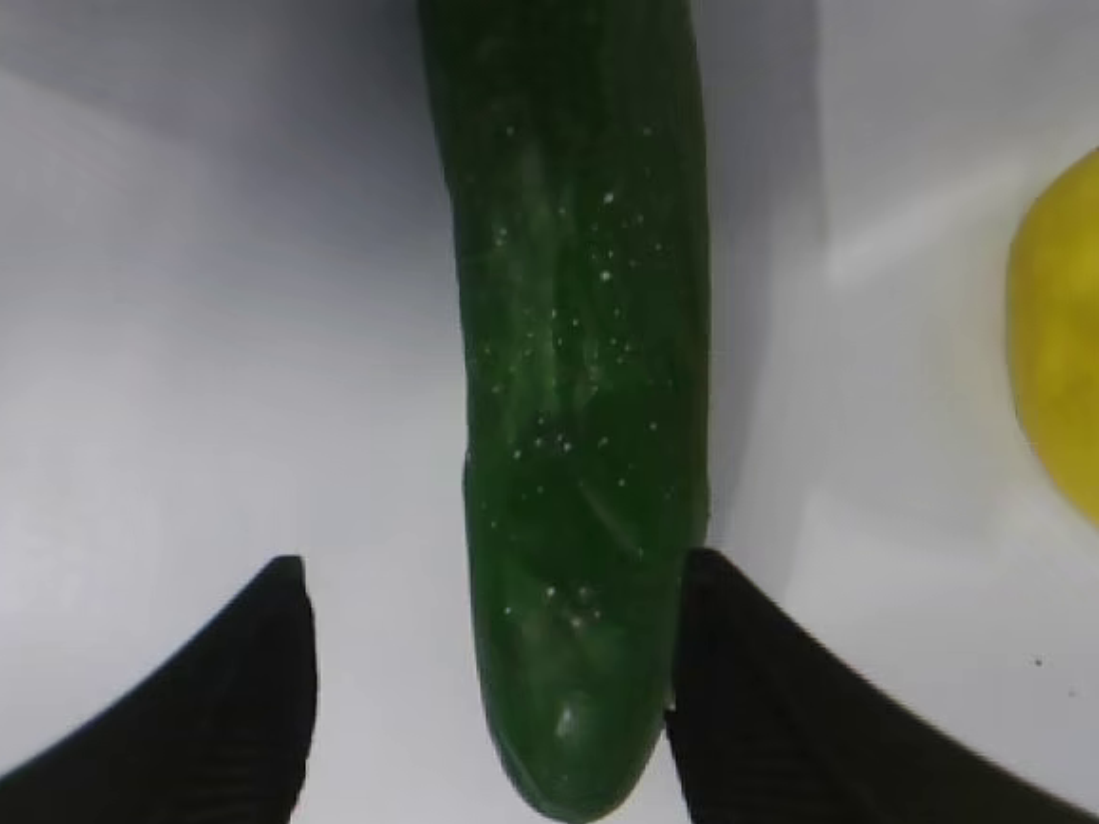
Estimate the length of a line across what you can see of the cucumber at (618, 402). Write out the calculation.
Real size ≈ 4.0 cm
Edges: (467, 416), (707, 394)
Apparent size = √((707 − 467)² + (416 − 394)²) = 241 px
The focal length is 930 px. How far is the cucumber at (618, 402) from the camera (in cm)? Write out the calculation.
Depth = focal length × real size / apparent size = 930 × 4.0 / 241 = 15.4 cm
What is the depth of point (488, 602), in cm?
16.1
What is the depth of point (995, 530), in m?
0.175
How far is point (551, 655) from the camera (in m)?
0.152
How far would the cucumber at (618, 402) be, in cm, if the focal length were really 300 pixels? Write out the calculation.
Depth = focal length × real size / apparent size = 300 × 4.0 / 241 = 5.0 cm
